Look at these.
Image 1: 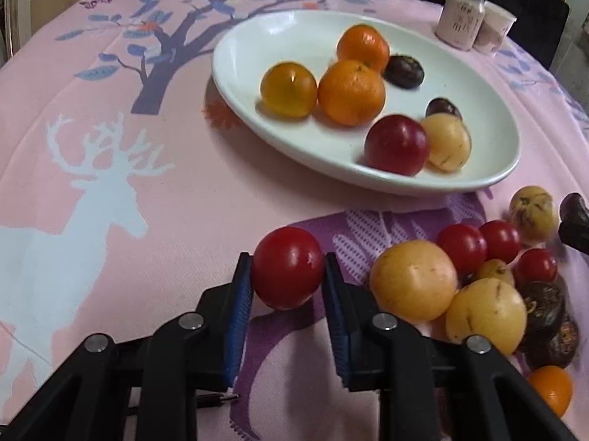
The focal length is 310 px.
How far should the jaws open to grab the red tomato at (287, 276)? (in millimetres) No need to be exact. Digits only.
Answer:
26
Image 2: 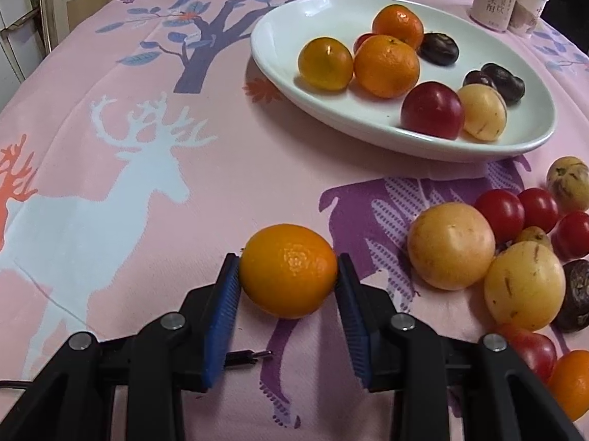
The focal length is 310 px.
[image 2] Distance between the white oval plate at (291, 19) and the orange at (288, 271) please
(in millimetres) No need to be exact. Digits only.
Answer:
242
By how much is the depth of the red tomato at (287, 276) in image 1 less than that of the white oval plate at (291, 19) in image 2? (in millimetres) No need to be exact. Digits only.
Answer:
154
